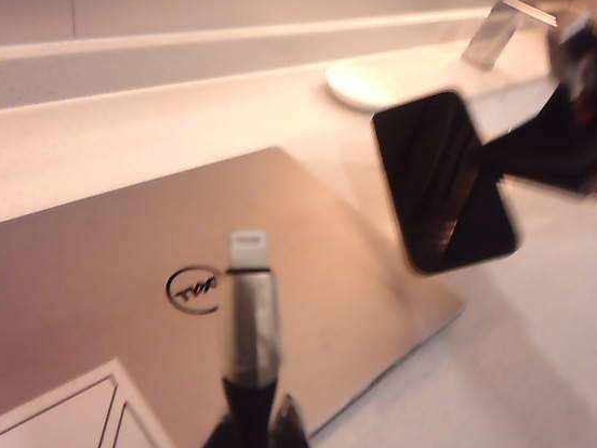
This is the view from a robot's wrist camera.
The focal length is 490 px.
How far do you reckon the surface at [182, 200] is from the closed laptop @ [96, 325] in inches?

~4.9 in

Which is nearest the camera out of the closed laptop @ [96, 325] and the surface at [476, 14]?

The closed laptop @ [96, 325] is closest.

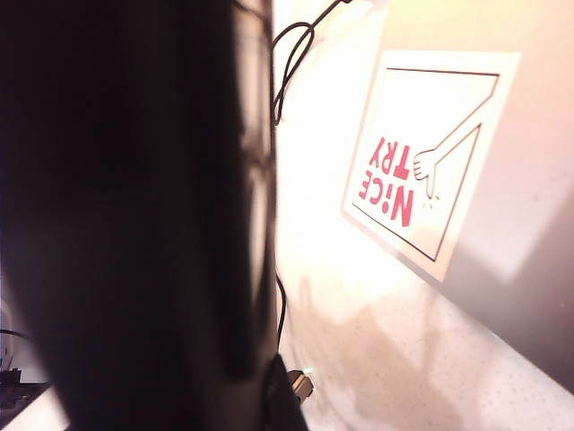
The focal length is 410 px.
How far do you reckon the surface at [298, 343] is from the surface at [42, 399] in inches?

~9.3 in

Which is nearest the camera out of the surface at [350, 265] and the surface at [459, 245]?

The surface at [459, 245] is closest.

